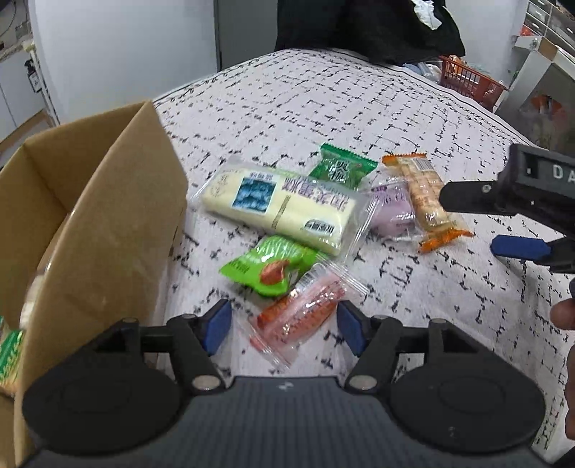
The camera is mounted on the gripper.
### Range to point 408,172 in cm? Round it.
Approximately 21 centimeters.

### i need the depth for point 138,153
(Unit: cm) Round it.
Point 138,153 sits about 12 centimeters away.

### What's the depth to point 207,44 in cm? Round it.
The depth is 115 centimeters.

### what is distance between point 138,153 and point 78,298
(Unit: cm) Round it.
Around 8 centimeters, point to point.

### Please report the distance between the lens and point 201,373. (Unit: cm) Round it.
The camera is 6 centimeters from point 201,373.

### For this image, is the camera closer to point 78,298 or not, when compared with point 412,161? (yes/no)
Yes.

